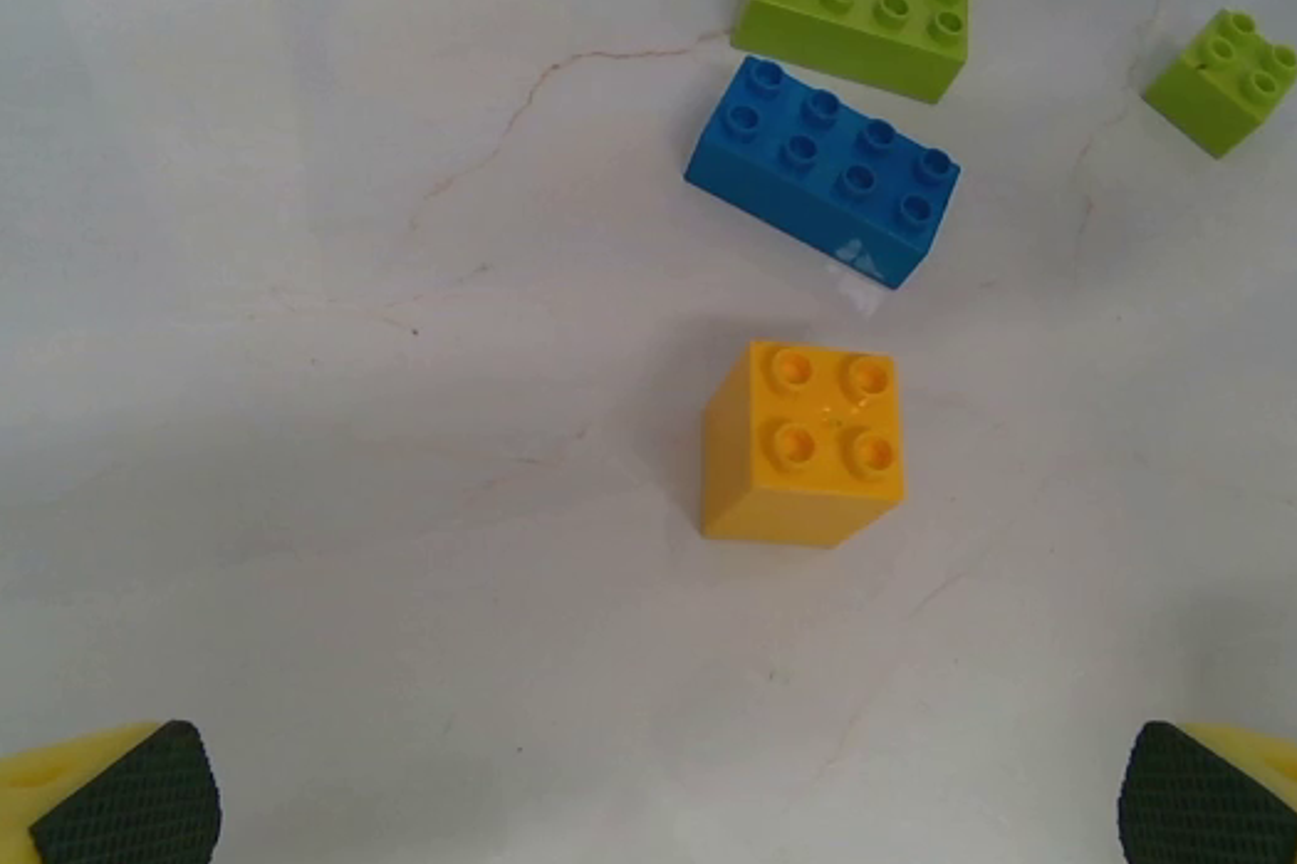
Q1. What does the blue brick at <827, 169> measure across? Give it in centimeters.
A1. 3.6 centimetres.

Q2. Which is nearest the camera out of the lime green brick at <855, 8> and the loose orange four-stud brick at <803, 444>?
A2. The loose orange four-stud brick.

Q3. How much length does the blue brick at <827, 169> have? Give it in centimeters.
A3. 6.3 centimetres.

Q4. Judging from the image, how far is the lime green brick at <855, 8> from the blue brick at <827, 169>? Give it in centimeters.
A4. 5.7 centimetres.

